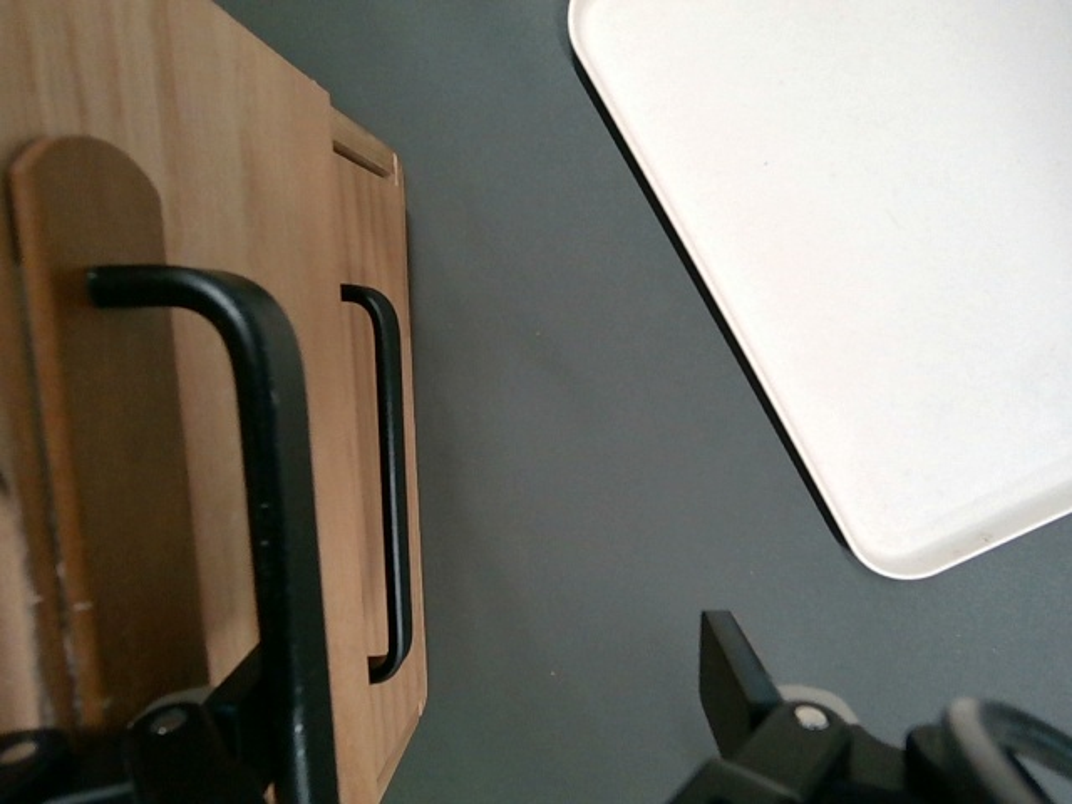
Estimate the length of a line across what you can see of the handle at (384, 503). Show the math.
True span ~ 16.1 cm
Endpoints: (369, 288), (397, 671)
Span in pixels = sqrt((397 - 369)**2 + (671 - 288)**2) = 384 px
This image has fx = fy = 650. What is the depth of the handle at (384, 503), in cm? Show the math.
Depth = focal length * true span / span in pixels = 650 * 16.1 / 384 = 27.3 cm
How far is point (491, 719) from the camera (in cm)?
42.4
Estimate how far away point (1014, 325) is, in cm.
34.8
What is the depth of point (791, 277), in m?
0.358
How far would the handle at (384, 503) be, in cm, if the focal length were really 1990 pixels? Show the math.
Depth = focal length * true span / span in pixels = 1990 * 16.1 / 384 = 83.4 cm
